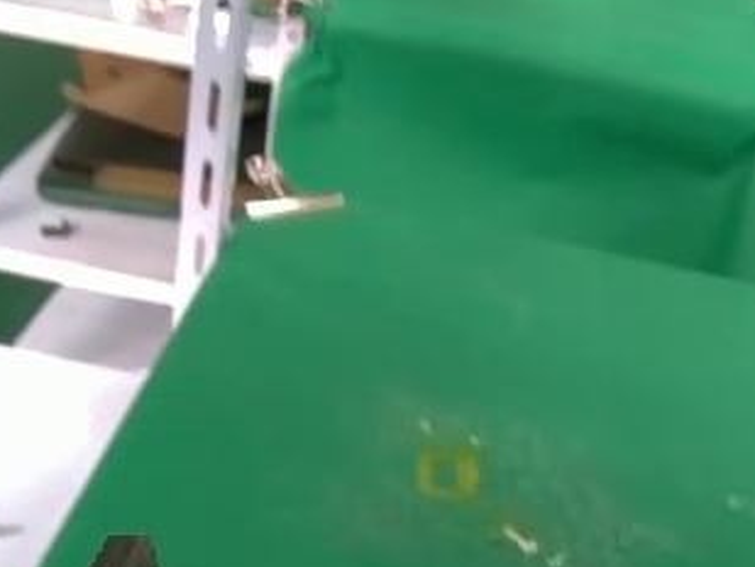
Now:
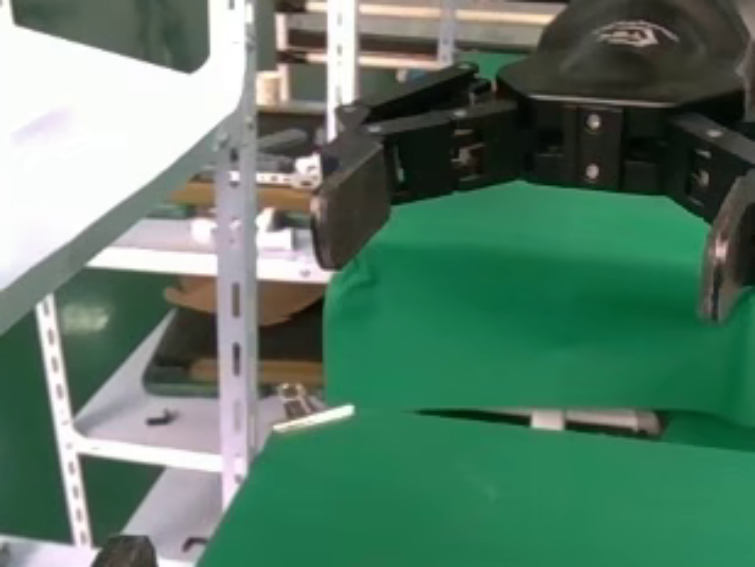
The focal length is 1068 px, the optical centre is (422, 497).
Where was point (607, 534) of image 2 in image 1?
[665, 369]
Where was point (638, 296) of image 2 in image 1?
[640, 127]
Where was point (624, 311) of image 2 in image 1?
[621, 143]
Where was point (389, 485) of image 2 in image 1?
[398, 288]
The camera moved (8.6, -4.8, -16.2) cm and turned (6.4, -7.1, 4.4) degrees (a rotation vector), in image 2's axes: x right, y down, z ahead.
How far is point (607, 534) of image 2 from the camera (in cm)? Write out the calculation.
In image 1: (665, 369)
Lens distortion: small
Corrected for the turn = (665, 369) rotated by (-6.4, 7.1, -4.4) degrees = (800, 463)
Shift in x = 800 − 607 = 193 px
Pixels from centre = 800 − 422 = 378 px
Depth = (focal length × move right − pixels from centre × move ahead) / shift = (1068 × 8.6 − 378 × (-16.2)) / 193 = (9184.8 − (-6123.6)) / 193 = 15308.4 / 193 = 79.3 cm
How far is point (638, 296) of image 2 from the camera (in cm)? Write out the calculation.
In image 1: (640, 127)
Lens distortion: small
Corrected for the turn = (640, 127) rotated by (-6.4, 7.1, -4.4) degrees = (748, 226)
Shift in x = 748 − 638 = 110 px
Pixels from centre = 748 − 422 = 326 px
Depth = (focal length × move right − pixels from centre × move ahead) / shift = (1068 × 8.6 − 326 × (-16.2)) / 110 = (9184.8 − (-5281.2)) / 110 = 14466 / 110 = 131.5 cm
